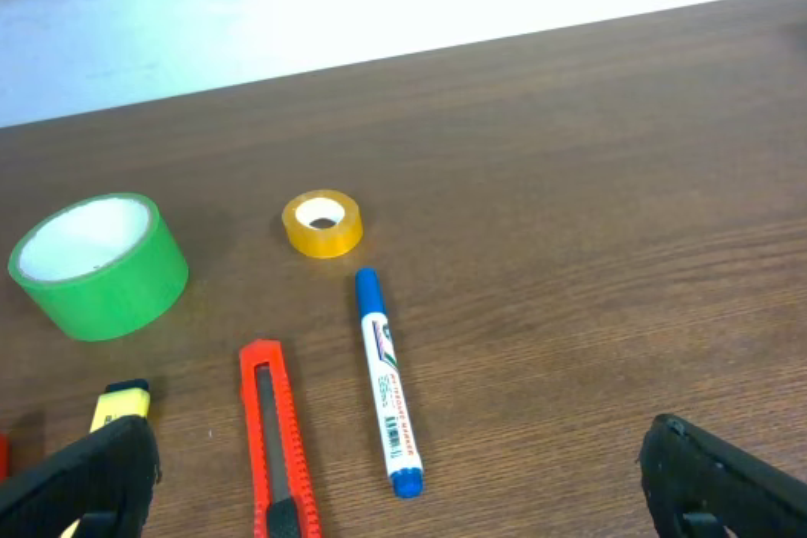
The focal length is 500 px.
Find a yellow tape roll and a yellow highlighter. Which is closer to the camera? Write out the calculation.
Yellow tape roll: pixel (320, 215), depth ≈ 36.5 cm
Yellow highlighter: pixel (123, 400), depth ≈ 25.8 cm
Comparison: 25.8 < 36.5
Answer: yellow highlighter
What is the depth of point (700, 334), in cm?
26.7
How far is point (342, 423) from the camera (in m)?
0.251
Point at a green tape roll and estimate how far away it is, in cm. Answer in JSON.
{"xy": [123, 264], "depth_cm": 28.5}
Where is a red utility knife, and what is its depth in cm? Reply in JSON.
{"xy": [287, 515], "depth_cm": 20.9}
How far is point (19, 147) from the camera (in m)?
0.513
